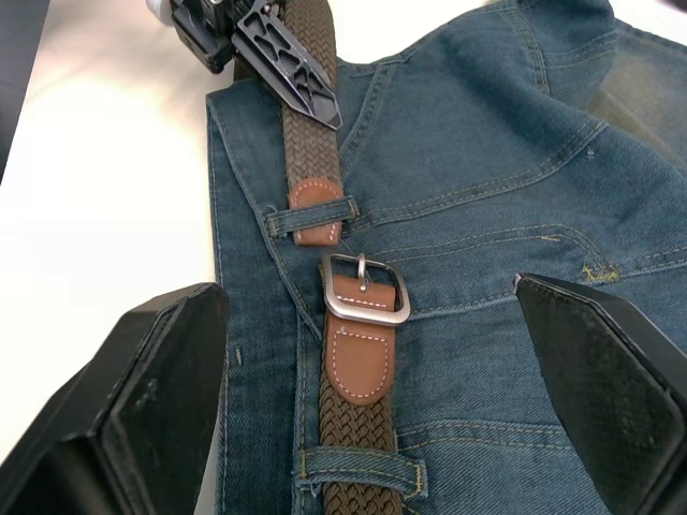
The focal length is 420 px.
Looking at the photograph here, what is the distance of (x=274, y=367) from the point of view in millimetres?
185

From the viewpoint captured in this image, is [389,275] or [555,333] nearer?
[555,333]

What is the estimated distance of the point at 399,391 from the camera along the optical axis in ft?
0.587

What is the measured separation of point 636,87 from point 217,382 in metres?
0.383

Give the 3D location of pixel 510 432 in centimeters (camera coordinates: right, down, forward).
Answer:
(7.0, 7.5, 17.4)

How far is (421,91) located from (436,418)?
0.219m

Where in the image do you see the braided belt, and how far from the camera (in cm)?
(308,160), 23.0 cm

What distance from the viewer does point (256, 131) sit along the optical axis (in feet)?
0.836

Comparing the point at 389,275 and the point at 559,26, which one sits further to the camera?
the point at 559,26

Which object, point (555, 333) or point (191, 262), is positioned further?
point (191, 262)

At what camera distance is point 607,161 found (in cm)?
24.9

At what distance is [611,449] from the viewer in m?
0.068

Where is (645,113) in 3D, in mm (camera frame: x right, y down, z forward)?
(223, -102, 309)

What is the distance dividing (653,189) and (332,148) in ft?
0.600

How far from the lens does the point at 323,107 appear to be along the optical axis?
0.240 meters

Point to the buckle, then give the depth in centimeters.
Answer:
[365, 289], 19.0 centimeters

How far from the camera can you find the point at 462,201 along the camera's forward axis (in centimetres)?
24.3

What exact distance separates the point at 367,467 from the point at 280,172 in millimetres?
157

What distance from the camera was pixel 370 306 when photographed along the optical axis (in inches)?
7.34
